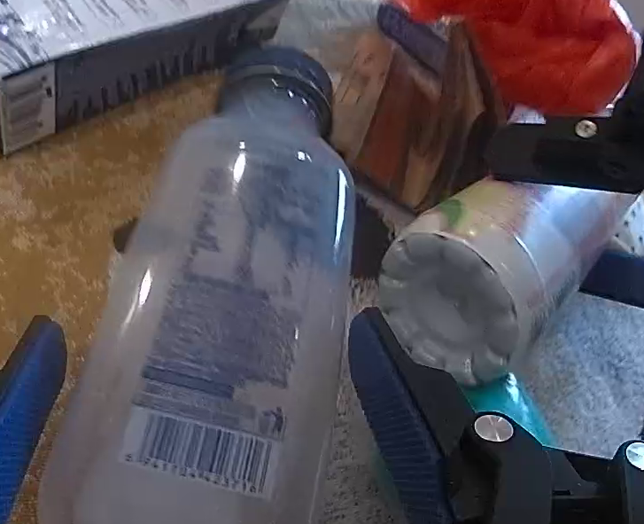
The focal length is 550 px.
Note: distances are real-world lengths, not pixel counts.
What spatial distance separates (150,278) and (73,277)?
0.05 metres

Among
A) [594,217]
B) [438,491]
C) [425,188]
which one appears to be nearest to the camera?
[438,491]

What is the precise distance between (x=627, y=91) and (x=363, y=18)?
183 millimetres

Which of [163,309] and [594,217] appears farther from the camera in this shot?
[594,217]

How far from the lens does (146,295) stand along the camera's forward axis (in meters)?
0.10

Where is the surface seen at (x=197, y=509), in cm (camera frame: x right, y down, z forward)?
(-1.9, 4.2, 8.4)

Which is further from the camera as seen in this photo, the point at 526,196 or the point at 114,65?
the point at 114,65

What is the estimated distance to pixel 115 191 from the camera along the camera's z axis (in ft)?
0.54

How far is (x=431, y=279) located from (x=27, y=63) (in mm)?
126

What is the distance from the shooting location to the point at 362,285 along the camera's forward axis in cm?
17.9

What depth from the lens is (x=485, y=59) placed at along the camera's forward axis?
202mm

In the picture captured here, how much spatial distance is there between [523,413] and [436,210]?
64mm

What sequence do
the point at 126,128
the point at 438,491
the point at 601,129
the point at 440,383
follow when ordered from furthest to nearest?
the point at 126,128 > the point at 601,129 > the point at 440,383 > the point at 438,491

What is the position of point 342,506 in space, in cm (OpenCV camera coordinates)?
(0.8, 6.6, 13.7)

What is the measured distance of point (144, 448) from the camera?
0.280ft

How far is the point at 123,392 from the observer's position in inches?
3.53

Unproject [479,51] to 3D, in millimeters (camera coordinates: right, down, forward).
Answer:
(65, -80, 199)

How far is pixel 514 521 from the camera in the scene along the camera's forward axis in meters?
0.06

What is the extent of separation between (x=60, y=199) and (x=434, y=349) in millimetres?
119

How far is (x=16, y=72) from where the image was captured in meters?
0.13

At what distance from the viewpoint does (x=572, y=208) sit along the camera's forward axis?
0.15 metres

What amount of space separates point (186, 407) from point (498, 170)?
10.6 centimetres

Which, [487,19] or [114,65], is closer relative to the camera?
[114,65]
